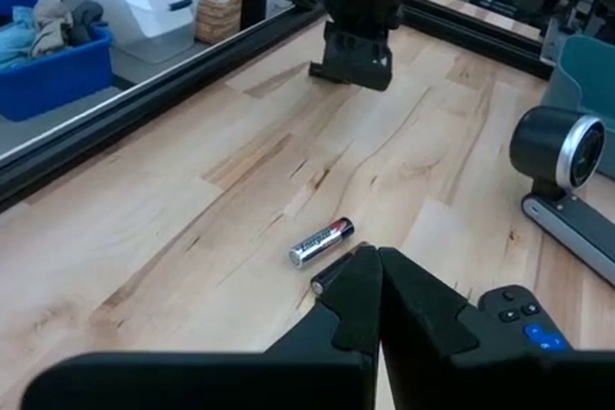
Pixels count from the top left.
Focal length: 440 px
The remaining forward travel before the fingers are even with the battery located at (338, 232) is 17.3 centimetres.
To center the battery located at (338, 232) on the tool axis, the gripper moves 1.0 centimetres to the left and 7.2 centimetres down.
